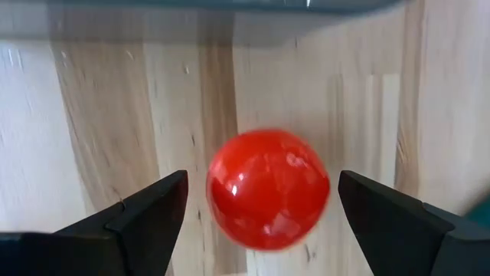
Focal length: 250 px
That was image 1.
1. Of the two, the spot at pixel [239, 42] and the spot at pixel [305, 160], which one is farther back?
The spot at pixel [239, 42], by depth.
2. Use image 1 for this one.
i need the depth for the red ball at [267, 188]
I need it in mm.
Looks like 95 mm.
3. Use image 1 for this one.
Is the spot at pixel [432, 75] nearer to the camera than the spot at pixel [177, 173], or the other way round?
Closer: the spot at pixel [177, 173]
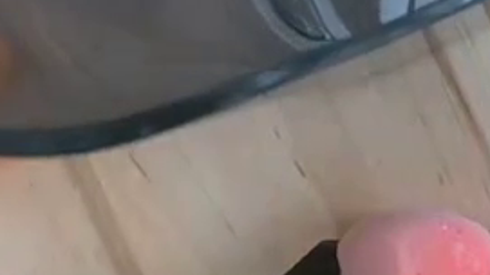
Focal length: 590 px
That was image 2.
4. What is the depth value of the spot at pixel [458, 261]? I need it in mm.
Maybe 88 mm.
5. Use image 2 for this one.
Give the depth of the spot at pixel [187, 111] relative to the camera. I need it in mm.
It's about 129 mm away.
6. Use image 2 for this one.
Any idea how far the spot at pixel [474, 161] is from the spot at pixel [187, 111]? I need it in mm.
I get 60 mm.
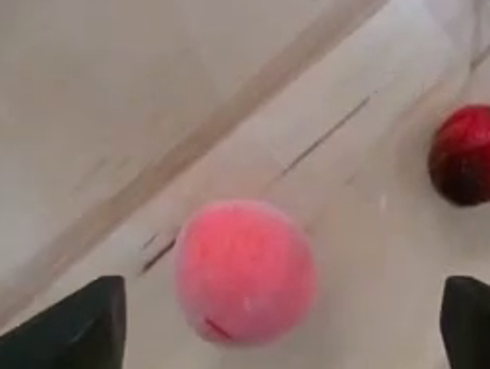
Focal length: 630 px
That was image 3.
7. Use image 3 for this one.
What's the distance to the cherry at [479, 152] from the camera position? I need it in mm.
Somewhere near 140 mm.
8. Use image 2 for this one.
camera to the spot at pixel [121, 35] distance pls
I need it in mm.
132 mm, roughly.
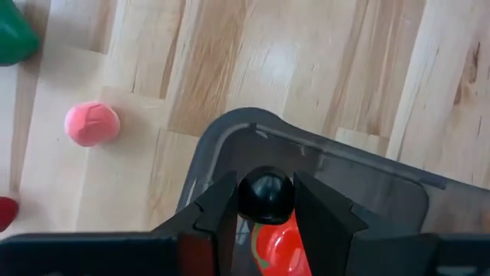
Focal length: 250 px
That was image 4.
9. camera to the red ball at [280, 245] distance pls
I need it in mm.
I'd estimate 153 mm.
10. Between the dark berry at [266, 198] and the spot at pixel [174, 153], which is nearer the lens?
The dark berry at [266, 198], I think.
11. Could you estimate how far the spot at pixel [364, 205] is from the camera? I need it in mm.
Depth: 200 mm.
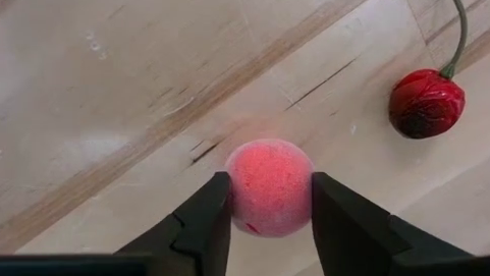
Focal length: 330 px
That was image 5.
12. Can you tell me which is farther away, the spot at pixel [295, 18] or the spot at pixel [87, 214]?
Looks like the spot at pixel [87, 214].
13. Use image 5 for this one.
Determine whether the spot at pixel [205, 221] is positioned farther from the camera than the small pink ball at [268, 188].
no
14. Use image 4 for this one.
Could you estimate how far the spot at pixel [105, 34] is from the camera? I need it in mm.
177 mm.
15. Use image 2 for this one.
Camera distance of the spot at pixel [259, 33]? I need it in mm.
I'd say 121 mm.
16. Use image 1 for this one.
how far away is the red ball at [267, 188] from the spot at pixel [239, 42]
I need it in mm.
They're about 74 mm apart.
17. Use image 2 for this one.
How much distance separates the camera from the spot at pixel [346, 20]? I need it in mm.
I'd estimate 113 mm.
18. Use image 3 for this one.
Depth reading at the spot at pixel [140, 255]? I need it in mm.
155 mm or so.
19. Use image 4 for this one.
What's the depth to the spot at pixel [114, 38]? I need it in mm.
The depth is 177 mm.
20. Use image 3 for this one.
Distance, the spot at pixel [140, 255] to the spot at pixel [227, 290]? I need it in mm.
approx 35 mm
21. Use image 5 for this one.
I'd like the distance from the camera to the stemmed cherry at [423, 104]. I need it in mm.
107 mm.
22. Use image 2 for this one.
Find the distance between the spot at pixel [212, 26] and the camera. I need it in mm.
Its depth is about 125 mm.
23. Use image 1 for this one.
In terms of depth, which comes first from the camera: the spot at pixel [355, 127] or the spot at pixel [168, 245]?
I'd say the spot at pixel [168, 245].
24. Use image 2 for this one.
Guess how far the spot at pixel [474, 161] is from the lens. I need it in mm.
Depth: 106 mm.
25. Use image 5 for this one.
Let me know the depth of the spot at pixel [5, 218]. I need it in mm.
Looks like 123 mm.
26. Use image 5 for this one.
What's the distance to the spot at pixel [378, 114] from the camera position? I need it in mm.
It's roughly 125 mm from the lens.
